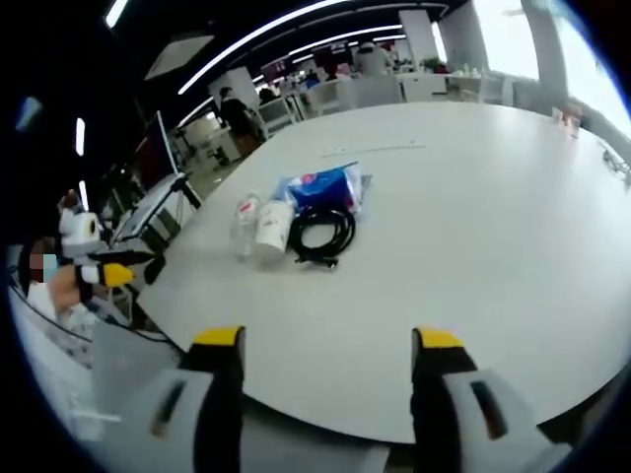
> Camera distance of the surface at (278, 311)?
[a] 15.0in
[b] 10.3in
[b]
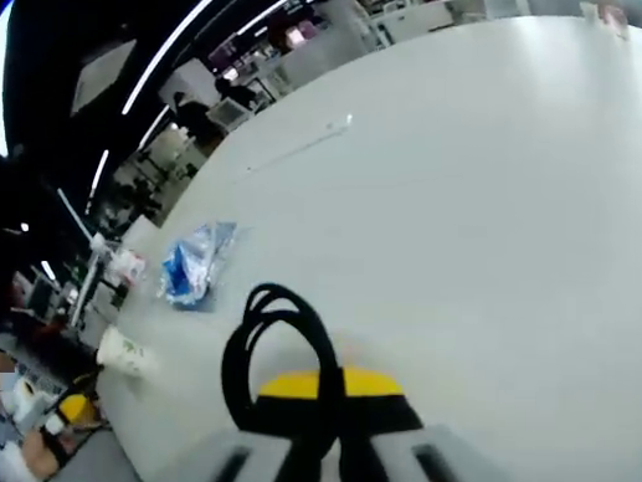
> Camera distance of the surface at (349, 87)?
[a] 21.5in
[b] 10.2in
[a]
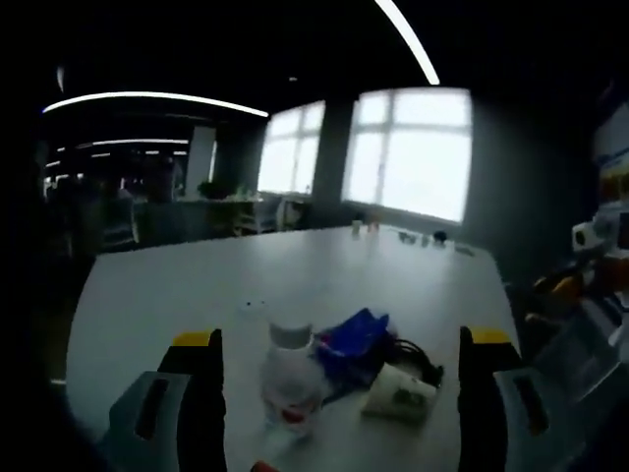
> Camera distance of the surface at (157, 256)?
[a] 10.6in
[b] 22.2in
[b]
